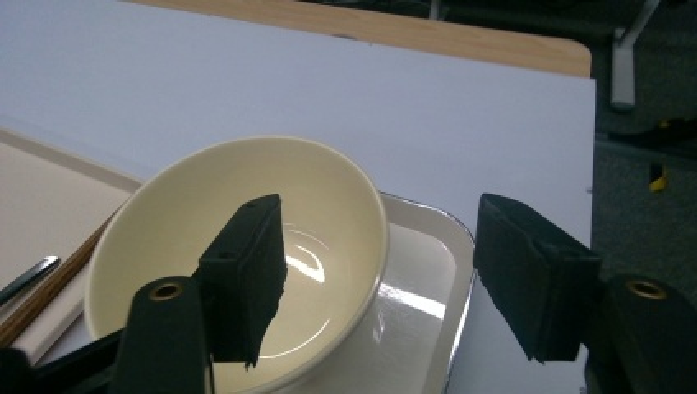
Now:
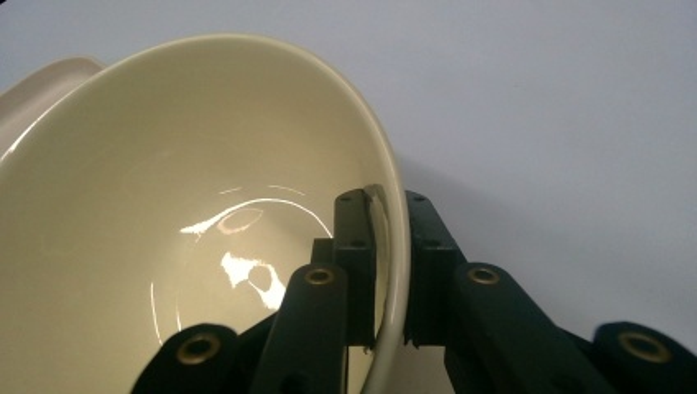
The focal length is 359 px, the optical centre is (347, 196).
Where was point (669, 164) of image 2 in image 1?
[215, 109]
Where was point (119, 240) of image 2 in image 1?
out of view
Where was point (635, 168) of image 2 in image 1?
[202, 112]
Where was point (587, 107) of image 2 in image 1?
[194, 90]
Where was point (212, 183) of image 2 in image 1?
out of view
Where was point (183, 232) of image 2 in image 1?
out of view
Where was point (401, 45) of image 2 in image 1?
[116, 70]
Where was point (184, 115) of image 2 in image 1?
out of view
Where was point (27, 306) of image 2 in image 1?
out of view
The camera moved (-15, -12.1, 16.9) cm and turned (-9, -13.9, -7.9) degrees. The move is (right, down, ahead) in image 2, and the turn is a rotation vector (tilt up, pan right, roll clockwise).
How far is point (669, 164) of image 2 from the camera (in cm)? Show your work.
Same point in image 1: (215, 109)
Lens distortion: small
Without the rotation = (215, 109) rotated by (9, 13.9, 7.9) degrees = (320, 41)
Shift in x = 320 − 669 = -349 px
Pixels from centre = 320 − 347 = -27 px
Depth = (focal length × move right − pixels from centre × move ahead) ÷ shift = (359 × (-15) − (-27) × 16.9) ÷ (-349) = (-5385 − (-456.3)) ÷ (-349) = -4928.7 ÷ (-349) = 14.1 cm
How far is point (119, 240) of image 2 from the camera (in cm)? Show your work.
Same point in image 1: out of view, so can't triangulate
Depth ≈ 16.2 cm
